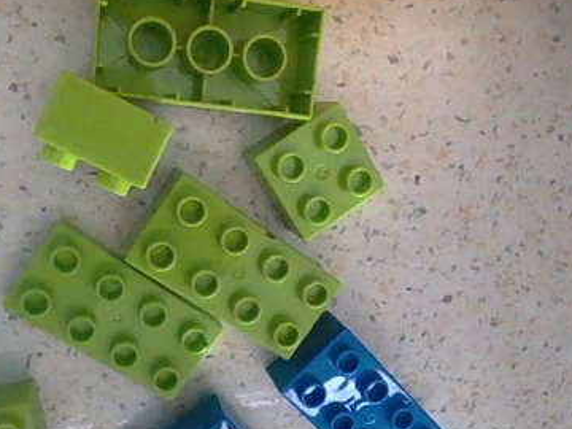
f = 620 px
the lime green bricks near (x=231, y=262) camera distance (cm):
19.0
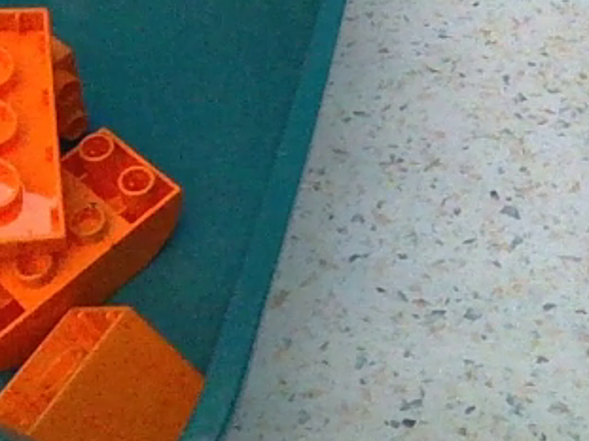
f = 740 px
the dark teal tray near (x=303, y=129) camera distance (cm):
14.1
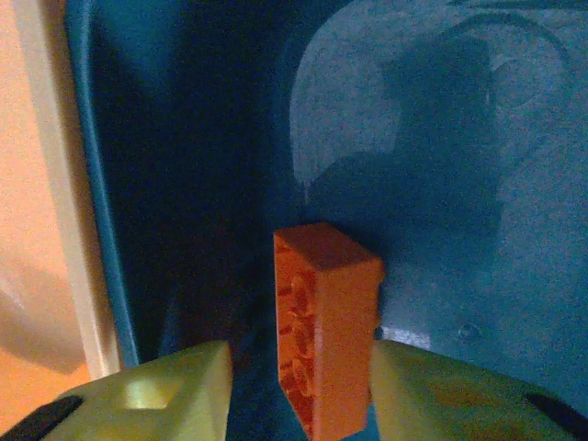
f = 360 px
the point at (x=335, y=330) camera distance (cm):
10.0
